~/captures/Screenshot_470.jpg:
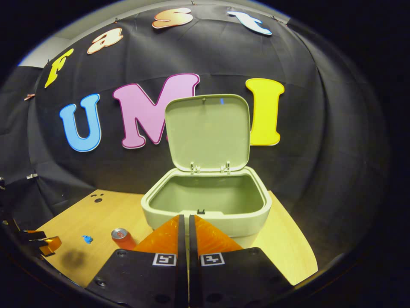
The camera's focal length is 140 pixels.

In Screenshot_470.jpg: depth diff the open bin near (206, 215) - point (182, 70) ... -25 centimeters
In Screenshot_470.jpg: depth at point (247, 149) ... 30 centimeters
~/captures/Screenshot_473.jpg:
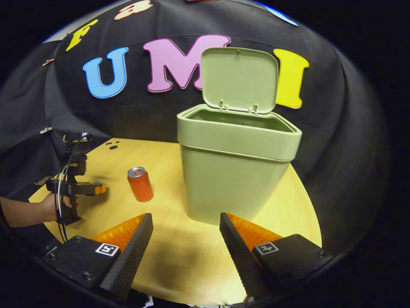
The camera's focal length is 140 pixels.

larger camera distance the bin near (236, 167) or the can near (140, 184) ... the can
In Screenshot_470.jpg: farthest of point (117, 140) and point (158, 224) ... point (117, 140)
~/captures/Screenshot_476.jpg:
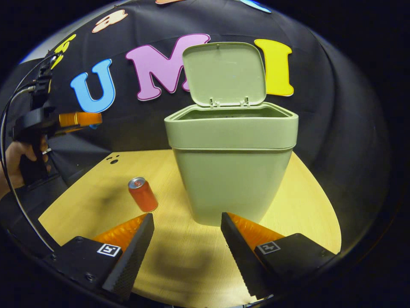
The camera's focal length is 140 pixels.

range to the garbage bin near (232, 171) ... 19 centimeters
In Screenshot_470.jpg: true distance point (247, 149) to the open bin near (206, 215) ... 20 centimeters
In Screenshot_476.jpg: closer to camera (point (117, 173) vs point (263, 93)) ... point (263, 93)
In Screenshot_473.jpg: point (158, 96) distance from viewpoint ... 53 centimeters
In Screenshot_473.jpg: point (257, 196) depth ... 22 centimeters
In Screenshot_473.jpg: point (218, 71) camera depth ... 28 centimeters
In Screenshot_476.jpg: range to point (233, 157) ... 18 centimeters
